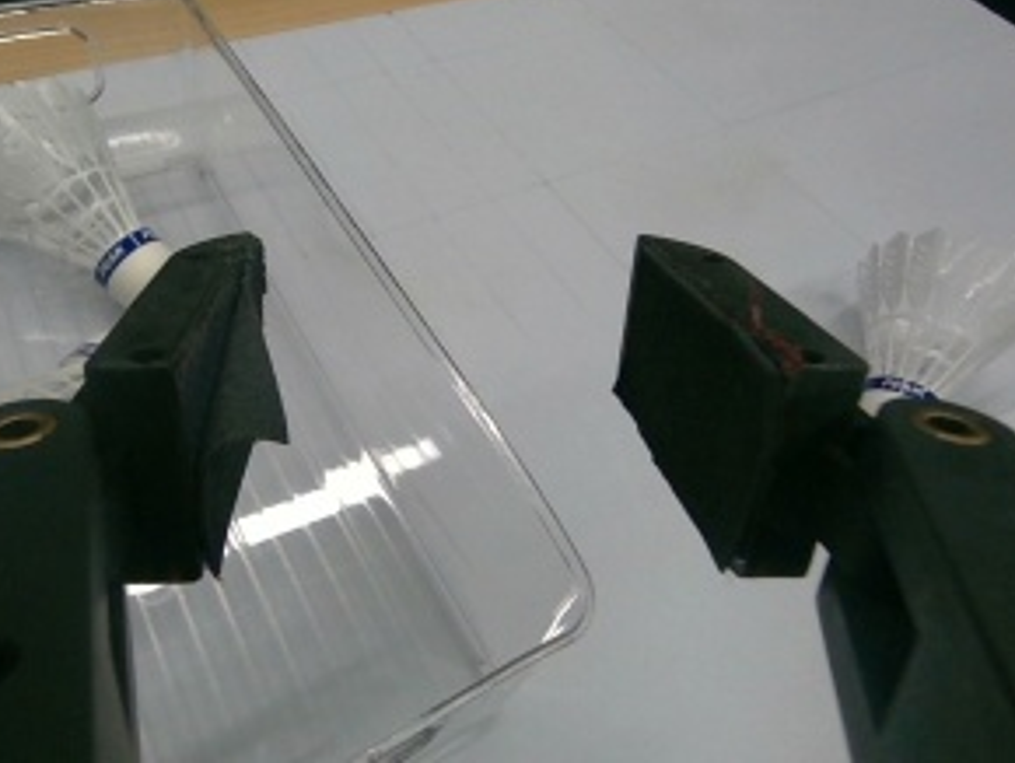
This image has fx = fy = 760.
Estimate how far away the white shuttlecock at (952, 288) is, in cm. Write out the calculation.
Actual size ≈ 5.2 cm
Edge pixels: (951, 238), (956, 381)
Apparent size = √((956 - 951)² + (381 - 238)²) = 143 px
Distance = focal length × actual size / apparent size = 760 × 5.2 / 143 = 27.6 cm
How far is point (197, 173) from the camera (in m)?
0.324
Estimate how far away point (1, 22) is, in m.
0.250
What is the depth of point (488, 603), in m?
0.227
